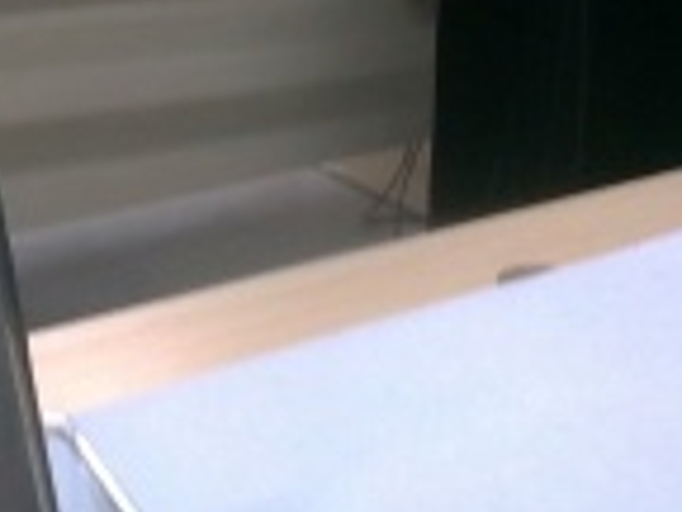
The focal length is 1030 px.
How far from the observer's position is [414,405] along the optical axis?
1.333 feet

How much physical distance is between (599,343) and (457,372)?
0.07m

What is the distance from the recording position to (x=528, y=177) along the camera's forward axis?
1.70 meters

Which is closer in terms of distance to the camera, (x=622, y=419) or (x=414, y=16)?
(x=622, y=419)

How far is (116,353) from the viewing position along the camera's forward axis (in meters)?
0.47

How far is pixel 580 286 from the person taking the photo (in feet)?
1.68

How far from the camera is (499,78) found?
1.58 m

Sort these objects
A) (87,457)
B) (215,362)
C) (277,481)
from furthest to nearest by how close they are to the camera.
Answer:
(215,362)
(277,481)
(87,457)

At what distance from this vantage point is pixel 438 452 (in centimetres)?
37.8

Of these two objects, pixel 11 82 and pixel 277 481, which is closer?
pixel 277 481

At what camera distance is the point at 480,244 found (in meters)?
0.60

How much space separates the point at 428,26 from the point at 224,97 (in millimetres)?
503

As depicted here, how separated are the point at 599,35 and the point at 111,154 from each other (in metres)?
0.80

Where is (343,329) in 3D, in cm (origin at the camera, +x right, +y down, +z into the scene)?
(0.1, 3.5, 49.7)

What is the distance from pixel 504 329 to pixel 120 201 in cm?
134.1

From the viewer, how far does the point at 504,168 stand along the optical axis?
167.4 centimetres

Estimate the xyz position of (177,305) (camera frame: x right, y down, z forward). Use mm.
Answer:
(-81, 24, 512)
